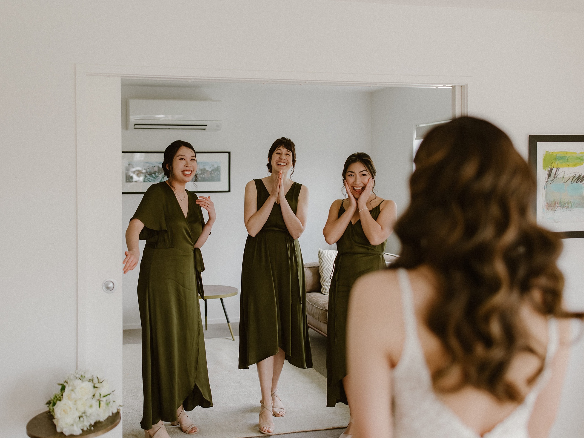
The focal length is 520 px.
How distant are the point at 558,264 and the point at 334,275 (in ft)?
3.90

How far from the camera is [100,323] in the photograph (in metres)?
2.41

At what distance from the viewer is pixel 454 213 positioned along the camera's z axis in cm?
82

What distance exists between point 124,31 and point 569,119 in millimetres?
2311

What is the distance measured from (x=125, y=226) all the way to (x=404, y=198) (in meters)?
2.88

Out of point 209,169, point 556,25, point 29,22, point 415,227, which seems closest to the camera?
point 415,227

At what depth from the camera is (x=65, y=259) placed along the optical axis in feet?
7.71

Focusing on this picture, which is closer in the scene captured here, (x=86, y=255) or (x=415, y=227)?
(x=415, y=227)

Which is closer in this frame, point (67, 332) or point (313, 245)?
point (67, 332)

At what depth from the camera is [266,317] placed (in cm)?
309

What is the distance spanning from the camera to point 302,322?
3.20 meters

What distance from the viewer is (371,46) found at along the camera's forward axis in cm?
258

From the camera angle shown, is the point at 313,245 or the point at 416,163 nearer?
the point at 416,163

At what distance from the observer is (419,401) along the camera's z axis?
92cm

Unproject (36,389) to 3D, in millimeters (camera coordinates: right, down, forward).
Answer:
(-1132, 755, 2340)

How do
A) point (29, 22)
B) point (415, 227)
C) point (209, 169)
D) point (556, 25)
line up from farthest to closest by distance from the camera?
point (209, 169) → point (556, 25) → point (29, 22) → point (415, 227)

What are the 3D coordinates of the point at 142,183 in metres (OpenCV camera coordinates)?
(-1.53, -0.36, 5.41)

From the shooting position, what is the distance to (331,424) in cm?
314

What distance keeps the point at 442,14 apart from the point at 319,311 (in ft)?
8.99

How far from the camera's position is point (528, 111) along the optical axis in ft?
9.06

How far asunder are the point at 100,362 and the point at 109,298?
29 centimetres

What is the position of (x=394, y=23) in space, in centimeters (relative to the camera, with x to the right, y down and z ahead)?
(51, -97, 260)

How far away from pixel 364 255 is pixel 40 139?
1716mm
